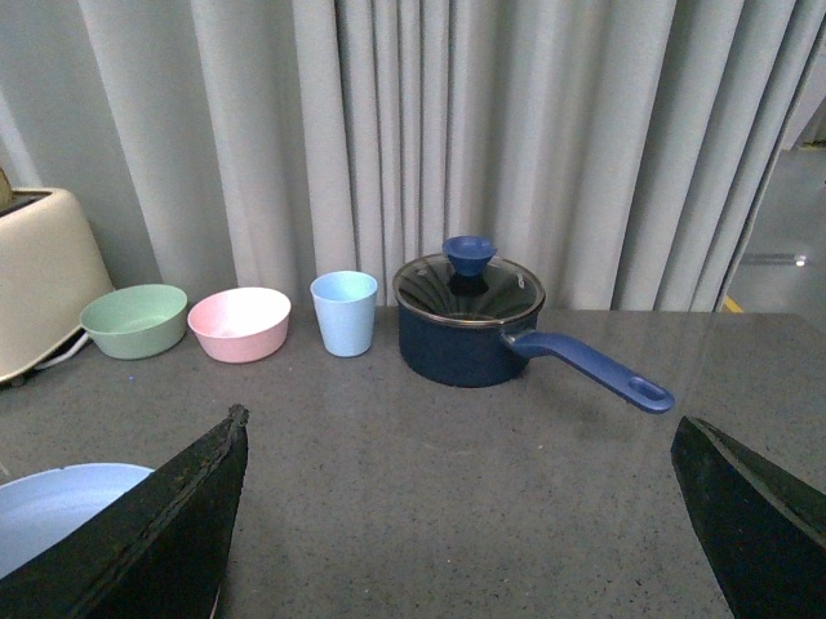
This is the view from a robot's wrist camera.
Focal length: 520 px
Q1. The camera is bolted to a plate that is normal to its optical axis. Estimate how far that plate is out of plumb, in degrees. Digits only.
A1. 27

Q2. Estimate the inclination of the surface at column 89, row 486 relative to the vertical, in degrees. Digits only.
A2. 40

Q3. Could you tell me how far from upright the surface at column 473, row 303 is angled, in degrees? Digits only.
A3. 87

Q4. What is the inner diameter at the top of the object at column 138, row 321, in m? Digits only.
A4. 0.108

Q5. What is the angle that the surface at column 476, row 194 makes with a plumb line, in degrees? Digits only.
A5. 3

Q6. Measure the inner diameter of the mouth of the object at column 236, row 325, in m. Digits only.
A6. 0.110

